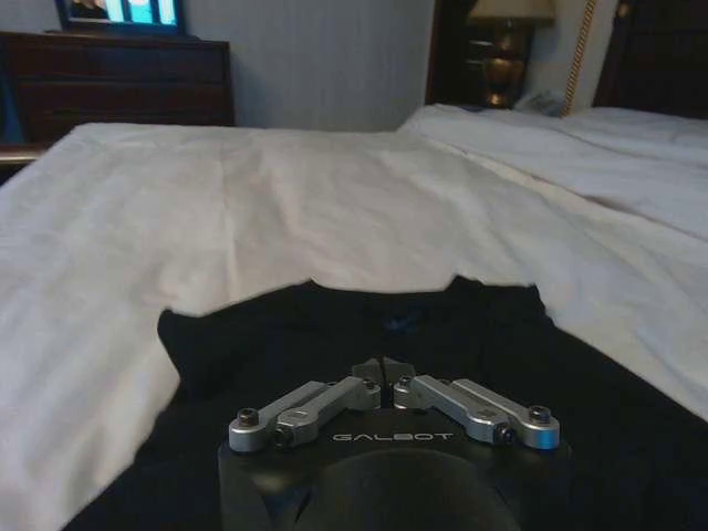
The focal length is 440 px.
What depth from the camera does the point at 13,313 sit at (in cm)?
39.9

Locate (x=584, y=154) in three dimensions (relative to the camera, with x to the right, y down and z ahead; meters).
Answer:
(0.476, -0.242, 0.907)

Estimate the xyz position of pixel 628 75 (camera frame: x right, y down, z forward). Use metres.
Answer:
(1.153, -0.824, 1.838)

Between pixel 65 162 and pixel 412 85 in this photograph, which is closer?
pixel 65 162

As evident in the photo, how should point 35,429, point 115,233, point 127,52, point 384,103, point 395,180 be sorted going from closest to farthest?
point 35,429 < point 115,233 < point 395,180 < point 127,52 < point 384,103

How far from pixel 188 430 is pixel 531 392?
0.25 meters

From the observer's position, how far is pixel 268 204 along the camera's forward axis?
2.311 feet

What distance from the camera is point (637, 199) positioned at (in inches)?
29.71

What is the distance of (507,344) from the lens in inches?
15.43

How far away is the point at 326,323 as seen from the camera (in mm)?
397

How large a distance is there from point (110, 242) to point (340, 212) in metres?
0.32

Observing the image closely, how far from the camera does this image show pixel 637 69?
1799 millimetres

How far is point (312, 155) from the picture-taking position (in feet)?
3.33

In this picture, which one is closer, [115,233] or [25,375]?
[25,375]

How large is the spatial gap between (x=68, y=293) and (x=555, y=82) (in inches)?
97.15

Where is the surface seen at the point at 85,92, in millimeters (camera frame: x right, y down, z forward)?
(-1506, -989, 2409)

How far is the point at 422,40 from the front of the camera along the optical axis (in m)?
3.39

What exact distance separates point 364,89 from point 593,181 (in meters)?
2.87

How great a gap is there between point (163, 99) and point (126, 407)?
105.10 inches

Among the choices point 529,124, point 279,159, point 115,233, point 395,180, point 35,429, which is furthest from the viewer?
point 529,124

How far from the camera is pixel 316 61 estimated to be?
3.20 metres

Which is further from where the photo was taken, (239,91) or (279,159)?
(239,91)

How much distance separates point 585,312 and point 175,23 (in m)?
3.15
